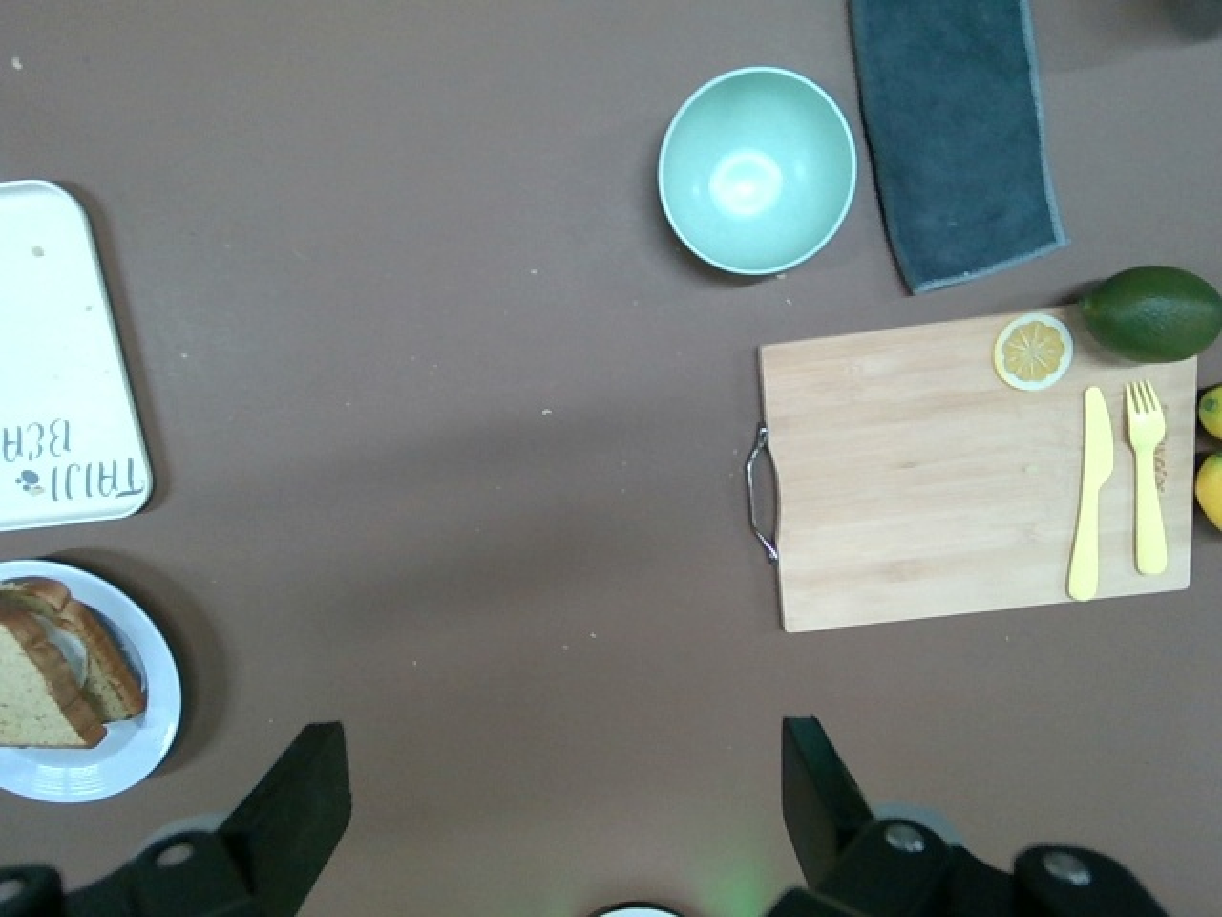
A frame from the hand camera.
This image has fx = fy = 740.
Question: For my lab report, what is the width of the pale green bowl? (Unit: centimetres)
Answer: 13.3

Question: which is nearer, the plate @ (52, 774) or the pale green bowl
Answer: pale green bowl

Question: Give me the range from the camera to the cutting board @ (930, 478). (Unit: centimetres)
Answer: 58.2

